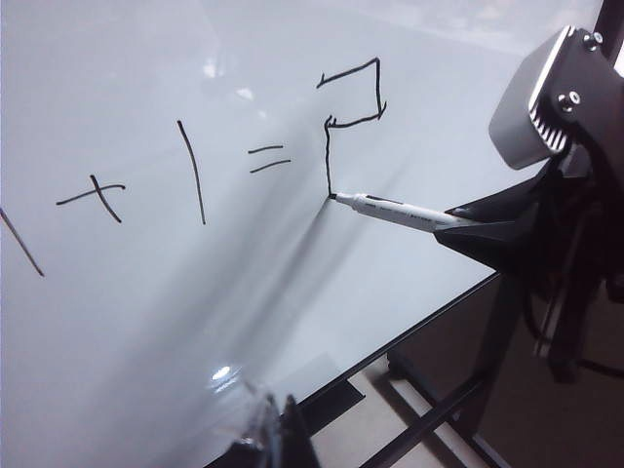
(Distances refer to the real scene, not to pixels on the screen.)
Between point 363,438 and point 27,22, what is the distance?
1.171 metres

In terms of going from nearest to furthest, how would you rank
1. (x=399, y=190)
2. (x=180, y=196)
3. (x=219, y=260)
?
1. (x=180, y=196)
2. (x=219, y=260)
3. (x=399, y=190)

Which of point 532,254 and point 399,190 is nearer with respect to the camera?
point 532,254

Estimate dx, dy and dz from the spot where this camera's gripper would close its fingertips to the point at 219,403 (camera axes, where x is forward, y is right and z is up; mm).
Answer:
(302, -80, -112)

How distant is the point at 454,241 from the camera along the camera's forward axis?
280 mm

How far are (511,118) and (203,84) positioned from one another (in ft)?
0.511

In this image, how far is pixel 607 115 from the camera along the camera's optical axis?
0.186 m

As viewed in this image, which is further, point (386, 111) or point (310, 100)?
point (386, 111)

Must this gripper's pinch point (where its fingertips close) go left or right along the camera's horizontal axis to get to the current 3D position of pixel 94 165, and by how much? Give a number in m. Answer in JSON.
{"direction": "left", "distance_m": 0.106}

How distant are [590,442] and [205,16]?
48.73 inches

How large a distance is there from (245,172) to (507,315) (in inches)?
24.33

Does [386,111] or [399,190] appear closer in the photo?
[386,111]

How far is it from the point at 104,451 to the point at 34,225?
0.206m

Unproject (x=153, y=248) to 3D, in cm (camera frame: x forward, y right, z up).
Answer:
(27.3, -10.3, -0.8)

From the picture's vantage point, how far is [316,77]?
27.9 cm

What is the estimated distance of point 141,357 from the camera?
1.027ft

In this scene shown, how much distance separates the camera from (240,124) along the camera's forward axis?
0.264 m

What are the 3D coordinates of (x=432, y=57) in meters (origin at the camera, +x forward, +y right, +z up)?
(0.330, 0.083, 0.132)

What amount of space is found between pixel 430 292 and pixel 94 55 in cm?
43.1

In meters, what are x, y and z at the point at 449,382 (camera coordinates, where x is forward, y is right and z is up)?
(1.202, 0.351, -0.399)

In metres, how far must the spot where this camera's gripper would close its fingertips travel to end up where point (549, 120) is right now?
0.156

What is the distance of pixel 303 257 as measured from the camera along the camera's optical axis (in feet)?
1.189

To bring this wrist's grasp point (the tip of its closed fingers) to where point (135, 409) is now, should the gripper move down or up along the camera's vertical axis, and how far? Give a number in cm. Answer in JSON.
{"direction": "down", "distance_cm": 9.3}

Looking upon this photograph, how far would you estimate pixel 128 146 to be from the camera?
0.233 m

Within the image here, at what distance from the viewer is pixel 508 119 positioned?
18.5cm

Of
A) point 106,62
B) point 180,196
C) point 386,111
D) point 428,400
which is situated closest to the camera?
point 106,62

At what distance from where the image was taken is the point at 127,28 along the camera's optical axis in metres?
0.205
